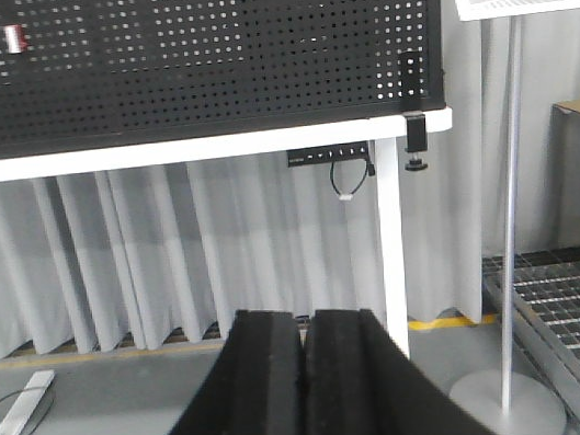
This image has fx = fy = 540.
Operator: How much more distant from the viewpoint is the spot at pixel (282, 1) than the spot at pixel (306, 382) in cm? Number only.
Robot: 71.4
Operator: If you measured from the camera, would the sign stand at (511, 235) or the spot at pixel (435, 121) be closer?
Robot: spot at pixel (435, 121)
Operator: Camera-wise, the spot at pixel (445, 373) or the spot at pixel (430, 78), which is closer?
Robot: spot at pixel (430, 78)
